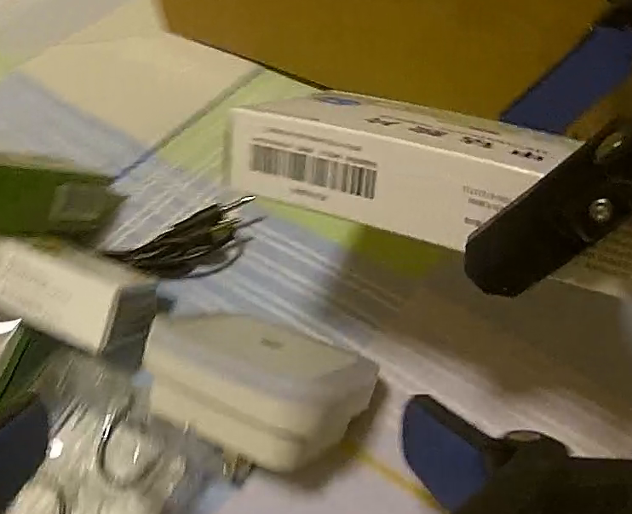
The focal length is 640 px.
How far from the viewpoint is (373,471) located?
22.2 cm

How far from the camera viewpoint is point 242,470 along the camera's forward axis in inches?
8.91

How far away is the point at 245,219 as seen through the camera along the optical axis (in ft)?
1.035

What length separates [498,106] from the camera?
27.5cm

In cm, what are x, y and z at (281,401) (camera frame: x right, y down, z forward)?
(-1.0, 4.3, 18.5)

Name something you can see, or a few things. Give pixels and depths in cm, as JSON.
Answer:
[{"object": "white case", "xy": [263, 379], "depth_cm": 18.9}]

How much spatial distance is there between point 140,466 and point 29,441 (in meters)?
0.117

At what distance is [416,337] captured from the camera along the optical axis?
10.25 inches

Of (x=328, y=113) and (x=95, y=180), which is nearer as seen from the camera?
(x=328, y=113)

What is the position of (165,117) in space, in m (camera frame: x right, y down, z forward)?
(-0.093, -0.088, 0.386)

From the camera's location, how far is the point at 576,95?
198 millimetres

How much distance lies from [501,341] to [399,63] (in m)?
0.138

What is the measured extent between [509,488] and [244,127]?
14.2 cm

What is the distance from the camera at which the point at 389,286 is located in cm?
27.9

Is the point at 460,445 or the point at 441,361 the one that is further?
the point at 441,361

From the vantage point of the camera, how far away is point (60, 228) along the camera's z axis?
0.288 meters

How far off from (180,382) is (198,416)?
0.51 inches

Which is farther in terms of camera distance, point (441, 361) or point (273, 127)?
point (441, 361)
